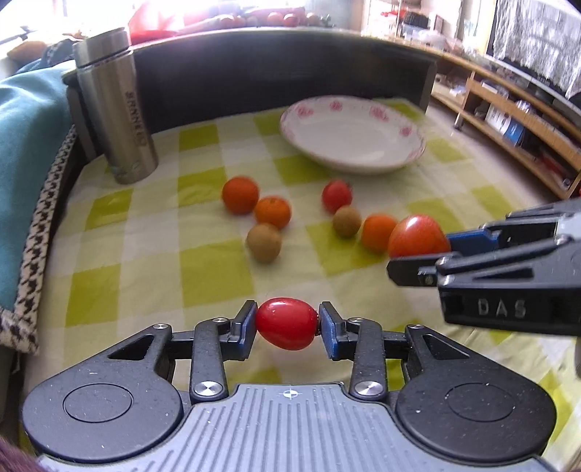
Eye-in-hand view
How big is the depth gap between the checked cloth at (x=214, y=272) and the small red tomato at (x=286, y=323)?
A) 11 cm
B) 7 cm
B

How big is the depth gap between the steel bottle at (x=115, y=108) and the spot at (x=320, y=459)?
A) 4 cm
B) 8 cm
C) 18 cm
C

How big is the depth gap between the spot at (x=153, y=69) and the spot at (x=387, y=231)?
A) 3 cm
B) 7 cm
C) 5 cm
B

